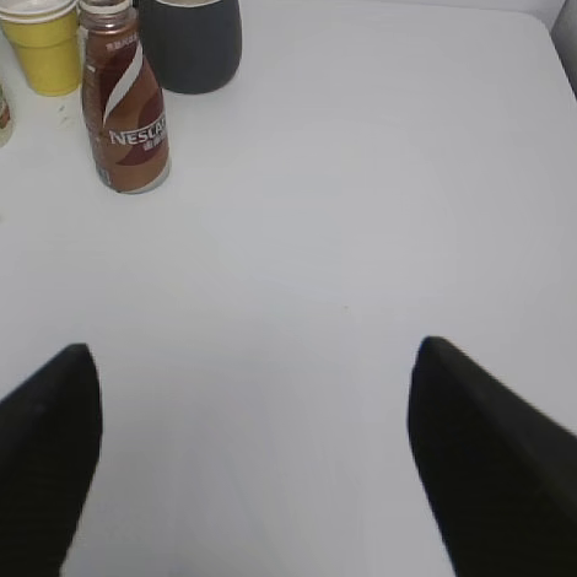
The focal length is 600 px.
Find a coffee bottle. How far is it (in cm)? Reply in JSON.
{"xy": [124, 106], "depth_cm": 39.2}
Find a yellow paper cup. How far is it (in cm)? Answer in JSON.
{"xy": [43, 41], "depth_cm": 47.0}
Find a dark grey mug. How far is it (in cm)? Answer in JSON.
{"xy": [189, 33], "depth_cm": 47.6}
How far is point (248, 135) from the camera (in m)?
0.50
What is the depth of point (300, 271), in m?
0.42
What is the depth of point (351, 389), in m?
0.37
